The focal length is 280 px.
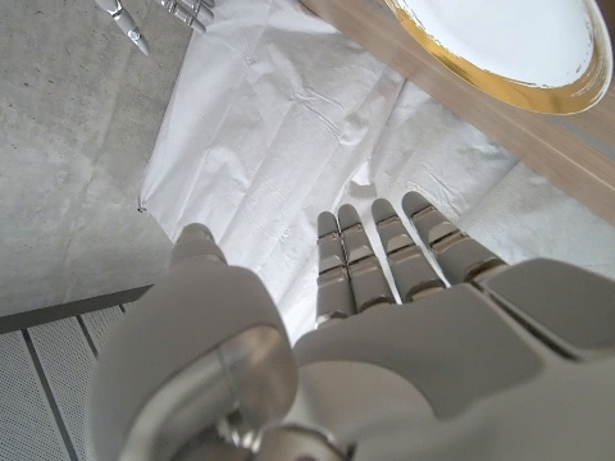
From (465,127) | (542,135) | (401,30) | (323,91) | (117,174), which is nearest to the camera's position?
(542,135)

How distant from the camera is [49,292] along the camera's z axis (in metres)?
1.219

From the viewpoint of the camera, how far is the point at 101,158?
0.987 m

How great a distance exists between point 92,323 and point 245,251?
993 mm

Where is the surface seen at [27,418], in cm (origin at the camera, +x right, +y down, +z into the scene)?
(-106.2, 65.3, 101.0)

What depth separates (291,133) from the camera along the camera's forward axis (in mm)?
789

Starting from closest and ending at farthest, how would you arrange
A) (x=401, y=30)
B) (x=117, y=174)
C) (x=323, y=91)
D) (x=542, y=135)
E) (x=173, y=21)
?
(x=542, y=135) → (x=401, y=30) → (x=323, y=91) → (x=173, y=21) → (x=117, y=174)

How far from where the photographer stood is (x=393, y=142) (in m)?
0.693

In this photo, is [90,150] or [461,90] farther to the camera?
[90,150]

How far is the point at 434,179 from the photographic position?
658 millimetres

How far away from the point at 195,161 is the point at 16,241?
27.94 inches

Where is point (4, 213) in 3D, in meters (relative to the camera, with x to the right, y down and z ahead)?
(-0.993, -0.052, 0.888)

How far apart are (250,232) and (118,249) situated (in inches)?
34.33

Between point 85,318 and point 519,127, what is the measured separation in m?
1.685

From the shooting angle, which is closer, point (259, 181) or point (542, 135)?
point (542, 135)

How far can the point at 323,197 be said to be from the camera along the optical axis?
74.4cm

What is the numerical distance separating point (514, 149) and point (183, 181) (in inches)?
35.74

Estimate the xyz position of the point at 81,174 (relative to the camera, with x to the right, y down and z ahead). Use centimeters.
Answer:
(-80.2, -18.1, 97.7)

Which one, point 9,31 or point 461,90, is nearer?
point 461,90

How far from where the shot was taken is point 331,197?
733 millimetres

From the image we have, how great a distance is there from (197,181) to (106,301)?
0.926 meters

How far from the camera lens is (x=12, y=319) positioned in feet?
3.797

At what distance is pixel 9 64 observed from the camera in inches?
27.12
